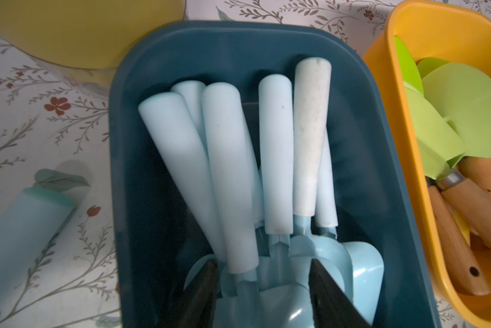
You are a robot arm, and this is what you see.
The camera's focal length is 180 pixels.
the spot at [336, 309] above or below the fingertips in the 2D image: below
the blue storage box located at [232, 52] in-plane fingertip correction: 2.0 centimetres to the left; 9.5 centimetres up
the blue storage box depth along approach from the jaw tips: 8.0 centimetres
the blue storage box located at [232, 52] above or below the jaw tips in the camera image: above
